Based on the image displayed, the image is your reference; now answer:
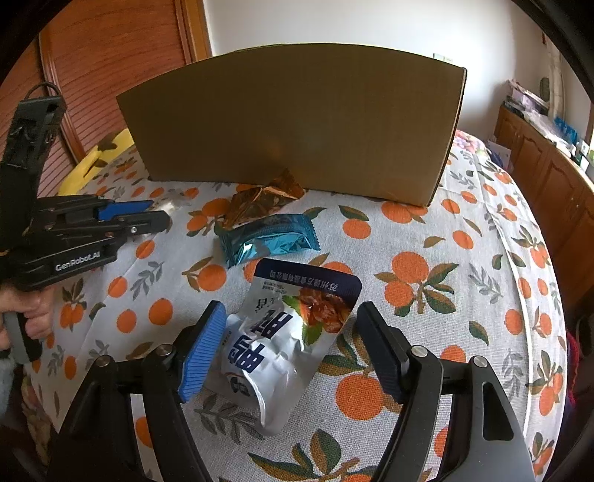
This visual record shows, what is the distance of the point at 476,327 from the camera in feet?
0.334

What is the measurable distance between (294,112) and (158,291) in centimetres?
15.7

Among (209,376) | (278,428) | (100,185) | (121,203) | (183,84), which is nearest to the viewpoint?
(278,428)

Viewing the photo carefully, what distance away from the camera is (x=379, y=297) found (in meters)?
0.126

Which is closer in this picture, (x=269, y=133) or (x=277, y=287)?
(x=277, y=287)

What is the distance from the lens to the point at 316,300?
10.8 cm

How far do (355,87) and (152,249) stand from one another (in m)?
0.193

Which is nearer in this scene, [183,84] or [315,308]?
[315,308]

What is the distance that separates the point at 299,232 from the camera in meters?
0.146

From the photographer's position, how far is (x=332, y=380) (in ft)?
0.325

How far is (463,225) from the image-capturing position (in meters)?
0.155

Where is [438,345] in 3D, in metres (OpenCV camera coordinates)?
(0.084, 0.057, 0.101)

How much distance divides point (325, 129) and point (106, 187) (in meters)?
0.328

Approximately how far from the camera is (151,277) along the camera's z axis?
148 millimetres

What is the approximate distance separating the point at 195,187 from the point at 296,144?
0.119 m

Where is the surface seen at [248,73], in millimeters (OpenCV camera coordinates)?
(-29, -116, 119)

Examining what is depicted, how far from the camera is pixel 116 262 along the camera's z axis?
0.526ft

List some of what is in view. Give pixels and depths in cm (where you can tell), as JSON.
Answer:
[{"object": "silver pouch", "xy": [282, 341], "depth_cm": 9.7}, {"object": "wooden cabinet", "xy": [550, 174]}, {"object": "teal packet", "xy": [267, 237], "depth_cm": 14.4}, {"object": "large cardboard box", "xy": [297, 122], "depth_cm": 14.5}]
